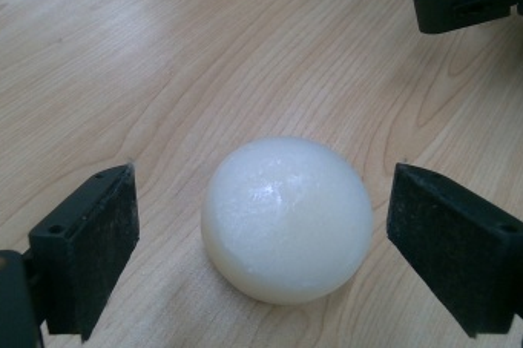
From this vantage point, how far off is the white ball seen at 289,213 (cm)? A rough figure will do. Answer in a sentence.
The distance from the camera to the white ball seen at 289,213 is 12 cm.

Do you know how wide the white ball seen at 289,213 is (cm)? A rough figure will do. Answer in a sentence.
The width across the white ball seen at 289,213 works out to 6 cm.

